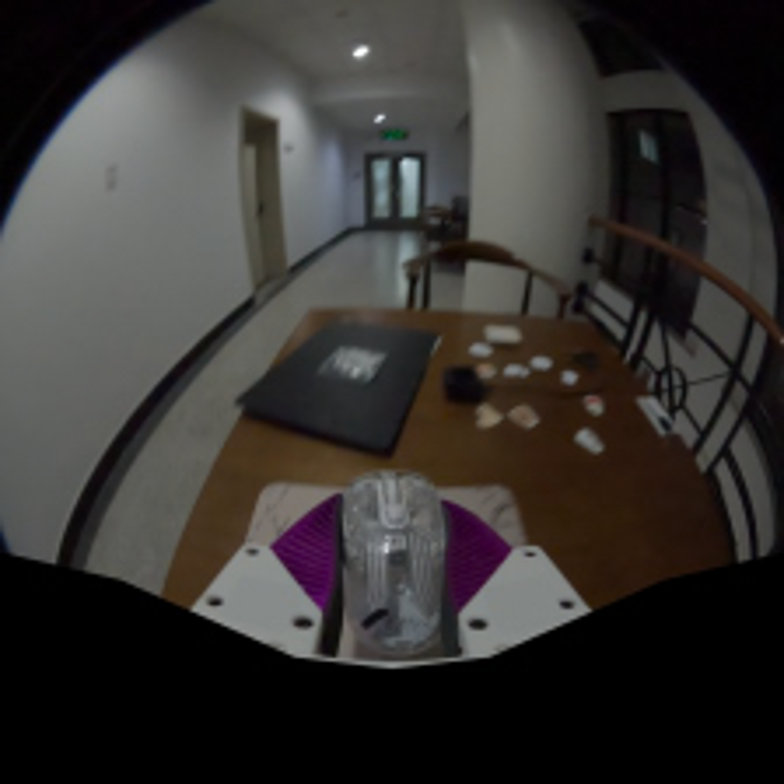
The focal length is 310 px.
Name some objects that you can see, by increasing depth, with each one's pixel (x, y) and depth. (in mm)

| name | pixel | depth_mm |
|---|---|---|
| small white packet | [586, 439] | 358 |
| small black box | [460, 383] | 409 |
| black laptop | [355, 386] | 432 |
| wooden chair | [418, 267] | 1043 |
| glass double door | [393, 183] | 5596 |

